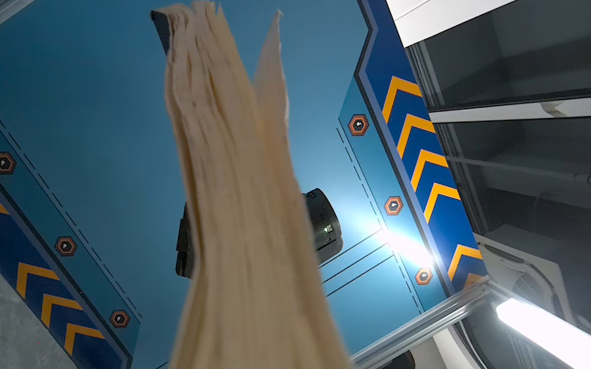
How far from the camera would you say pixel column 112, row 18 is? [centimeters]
63.1 cm.
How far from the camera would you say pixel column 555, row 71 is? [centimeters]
290.5 cm.
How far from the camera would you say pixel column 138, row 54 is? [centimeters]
64.9 cm.
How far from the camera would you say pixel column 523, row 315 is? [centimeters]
76.7 cm.
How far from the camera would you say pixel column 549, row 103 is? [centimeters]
189.8 cm.
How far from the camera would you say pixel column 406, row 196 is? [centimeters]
82.3 cm.
